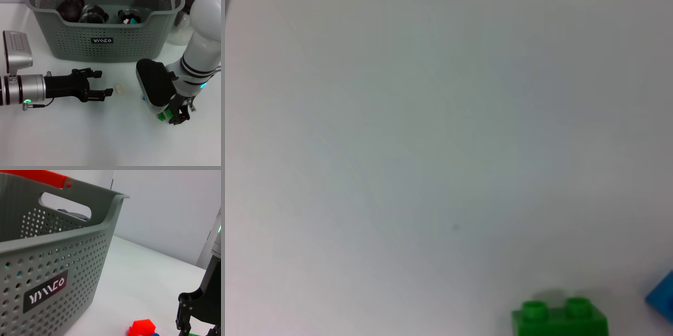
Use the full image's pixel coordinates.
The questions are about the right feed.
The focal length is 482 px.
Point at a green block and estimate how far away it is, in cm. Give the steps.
Position in the image: (560, 321)
Edge pixels: (512, 316), (605, 316)
Apparent size = 605 − 512 = 93 px
Actual size ≈ 3.2 cm
Depth = focal length × actual size / apparent size = 482 × 3.2 / 93 = 16.6 cm
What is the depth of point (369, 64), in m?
0.18
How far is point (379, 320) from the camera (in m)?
0.18
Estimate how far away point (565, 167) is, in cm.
18.1
